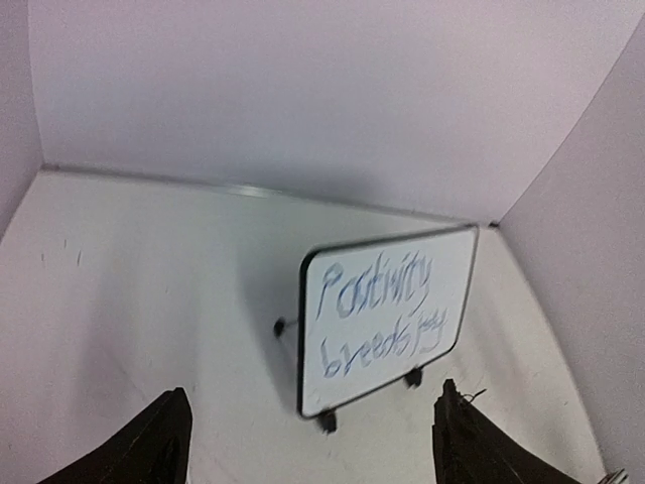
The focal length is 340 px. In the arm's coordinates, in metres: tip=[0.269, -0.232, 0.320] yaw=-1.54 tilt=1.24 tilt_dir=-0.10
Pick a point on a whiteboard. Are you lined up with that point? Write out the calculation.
Whiteboard: pixel (390, 321)
Going straight down, the gripper lands at: (214, 471)
Error right in the picture ≈ 0.175 m
Error up in the picture ≈ 0.177 m
Picture right, in the arm's axes = (cos(yaw), sin(yaw)) = (cos(-1.54), sin(-1.54)) = (0.031, -1.000)
Picture up, in the arm's axes = (-sin(yaw), cos(yaw)) = (1.000, 0.031)
Move = error right × picture right + error up × picture up = 0.175 × (0.031, -1.000) + 0.177 × (1.000, 0.031) = (0.182, -0.170) m
Goal = tip + move = (0.269, -0.232) + (0.182, -0.170) = (0.451, -0.402) m
Distance to move = √(0.182² + (-0.170)²) = 0.249 m
Lined up (within 0.02 m)? 0.249 ≥ 0.02, so no
